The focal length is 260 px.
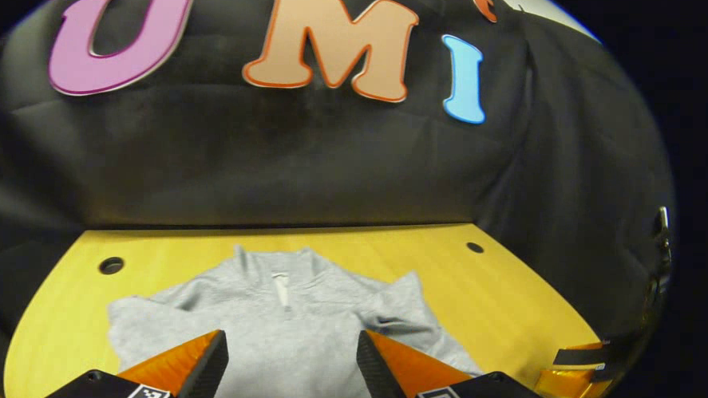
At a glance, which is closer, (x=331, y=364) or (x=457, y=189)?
(x=331, y=364)

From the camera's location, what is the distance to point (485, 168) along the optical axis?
2.168 feet

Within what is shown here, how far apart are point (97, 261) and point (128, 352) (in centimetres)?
25.1

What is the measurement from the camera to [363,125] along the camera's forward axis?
18.71 inches

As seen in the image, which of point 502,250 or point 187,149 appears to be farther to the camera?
point 502,250

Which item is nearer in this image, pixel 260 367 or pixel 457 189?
pixel 260 367

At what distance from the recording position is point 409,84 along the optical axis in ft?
1.528

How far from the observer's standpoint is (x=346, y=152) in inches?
19.30

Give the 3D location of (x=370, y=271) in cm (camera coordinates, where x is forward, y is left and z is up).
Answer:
(44.8, -3.4, -14.8)

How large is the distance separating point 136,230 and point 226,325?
33.7cm

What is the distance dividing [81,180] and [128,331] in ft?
1.023

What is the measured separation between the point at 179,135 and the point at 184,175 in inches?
3.18

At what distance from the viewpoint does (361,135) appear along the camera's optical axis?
48.6cm

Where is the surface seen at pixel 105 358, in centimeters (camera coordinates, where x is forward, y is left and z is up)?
(12.6, 27.3, -20.5)

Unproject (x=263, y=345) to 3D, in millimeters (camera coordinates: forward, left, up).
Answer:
(227, 94, -186)

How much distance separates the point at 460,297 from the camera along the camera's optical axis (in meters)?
0.425

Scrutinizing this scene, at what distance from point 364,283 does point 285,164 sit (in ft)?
0.891

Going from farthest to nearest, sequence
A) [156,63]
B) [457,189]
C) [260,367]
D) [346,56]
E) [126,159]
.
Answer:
[457,189] → [346,56] → [126,159] → [156,63] → [260,367]

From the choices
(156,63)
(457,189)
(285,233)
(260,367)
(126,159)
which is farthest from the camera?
(457,189)

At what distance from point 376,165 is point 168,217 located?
42.9 centimetres

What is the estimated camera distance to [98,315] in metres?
0.174

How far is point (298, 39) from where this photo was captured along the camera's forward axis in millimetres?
340

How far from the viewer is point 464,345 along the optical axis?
0.306m
